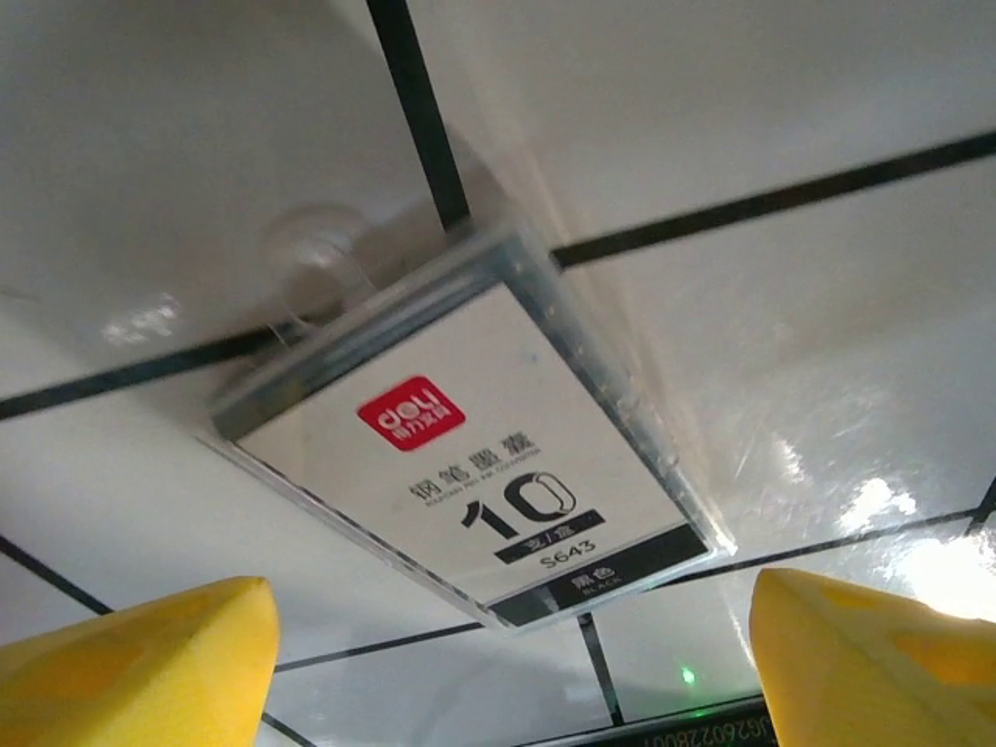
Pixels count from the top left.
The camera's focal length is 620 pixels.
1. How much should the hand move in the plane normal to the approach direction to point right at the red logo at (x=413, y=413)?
Left: 1.4 centimetres / up: 2.9 centimetres.
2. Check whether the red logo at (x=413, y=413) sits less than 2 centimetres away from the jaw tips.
Nope.
